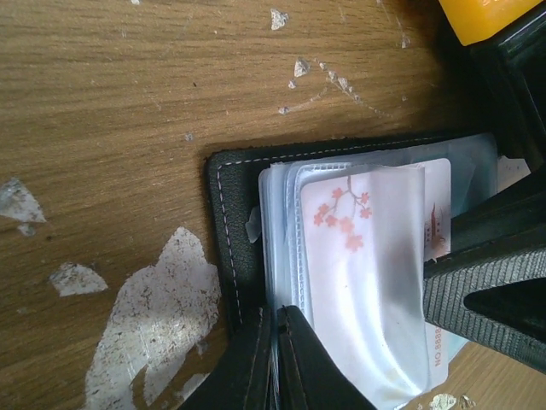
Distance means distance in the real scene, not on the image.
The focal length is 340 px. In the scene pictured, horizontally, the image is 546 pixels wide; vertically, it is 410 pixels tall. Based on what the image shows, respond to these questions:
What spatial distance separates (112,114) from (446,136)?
0.139 metres

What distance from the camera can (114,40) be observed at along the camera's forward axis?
73 mm

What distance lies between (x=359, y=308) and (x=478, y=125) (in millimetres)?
135

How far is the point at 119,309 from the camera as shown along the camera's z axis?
7.7cm

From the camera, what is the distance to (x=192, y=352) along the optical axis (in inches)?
3.48

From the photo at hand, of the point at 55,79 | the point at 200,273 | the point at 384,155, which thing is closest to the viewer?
the point at 55,79

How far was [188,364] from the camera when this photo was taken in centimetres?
8.8

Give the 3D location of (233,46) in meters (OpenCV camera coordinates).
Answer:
(-0.010, -0.044, 0.090)

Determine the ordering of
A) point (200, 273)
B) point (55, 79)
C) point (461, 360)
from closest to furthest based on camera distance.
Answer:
point (55, 79), point (200, 273), point (461, 360)

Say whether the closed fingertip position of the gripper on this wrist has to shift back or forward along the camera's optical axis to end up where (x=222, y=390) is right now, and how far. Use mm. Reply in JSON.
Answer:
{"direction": "back", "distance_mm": 41}

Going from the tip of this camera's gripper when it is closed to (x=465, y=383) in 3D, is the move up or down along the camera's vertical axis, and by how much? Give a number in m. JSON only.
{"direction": "down", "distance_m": 0.066}

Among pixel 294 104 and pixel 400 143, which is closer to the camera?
pixel 294 104

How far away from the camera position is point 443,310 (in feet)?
0.341

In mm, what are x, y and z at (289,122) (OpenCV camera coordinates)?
(5, -26, 103)

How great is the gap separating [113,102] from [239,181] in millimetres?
35

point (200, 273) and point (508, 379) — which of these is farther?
point (508, 379)

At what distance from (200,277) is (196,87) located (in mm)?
49

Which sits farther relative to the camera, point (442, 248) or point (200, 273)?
point (442, 248)

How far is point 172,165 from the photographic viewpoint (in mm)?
82

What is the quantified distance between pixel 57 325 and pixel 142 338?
19 millimetres

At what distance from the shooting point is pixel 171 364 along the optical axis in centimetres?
8.5

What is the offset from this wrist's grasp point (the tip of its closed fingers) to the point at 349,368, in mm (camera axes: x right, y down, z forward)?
(24, 17, 12)

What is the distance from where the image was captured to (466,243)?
4.80 inches

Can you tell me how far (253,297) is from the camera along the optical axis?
9.5 centimetres

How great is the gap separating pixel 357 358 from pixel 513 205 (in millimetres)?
76

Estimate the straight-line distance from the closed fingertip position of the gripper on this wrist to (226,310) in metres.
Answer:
0.015

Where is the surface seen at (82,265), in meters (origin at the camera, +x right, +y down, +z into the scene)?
(-0.041, 0.012, 0.072)
